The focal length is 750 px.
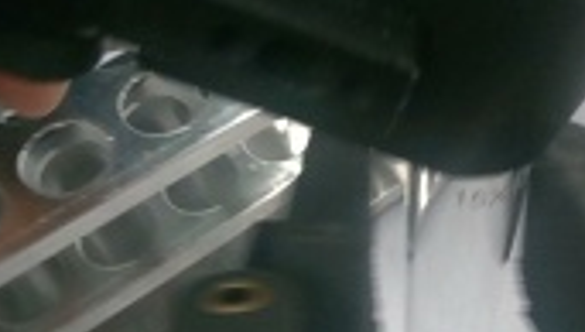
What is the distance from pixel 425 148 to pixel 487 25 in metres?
0.014

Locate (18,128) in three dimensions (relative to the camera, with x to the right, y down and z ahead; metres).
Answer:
(-0.056, -0.008, 0.166)

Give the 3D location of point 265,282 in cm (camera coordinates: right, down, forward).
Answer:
(-0.2, 1.1, 7.2)

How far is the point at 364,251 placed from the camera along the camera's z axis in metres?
0.079

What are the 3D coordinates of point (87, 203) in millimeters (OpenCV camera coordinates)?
(-39, 7, 152)

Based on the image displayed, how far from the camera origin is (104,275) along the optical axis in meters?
0.177

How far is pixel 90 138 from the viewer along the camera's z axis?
0.162 meters

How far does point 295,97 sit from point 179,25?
11mm

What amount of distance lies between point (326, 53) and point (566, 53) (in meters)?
0.017

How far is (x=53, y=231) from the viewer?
14.9 centimetres

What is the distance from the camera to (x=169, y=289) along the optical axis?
0.202 m

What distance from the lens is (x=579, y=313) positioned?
0.073 m

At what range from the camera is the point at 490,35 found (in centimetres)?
5.1

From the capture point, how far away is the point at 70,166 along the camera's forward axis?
159 millimetres

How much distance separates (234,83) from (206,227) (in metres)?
0.124

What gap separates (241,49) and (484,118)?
1.9 centimetres

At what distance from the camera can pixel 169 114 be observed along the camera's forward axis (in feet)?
0.535
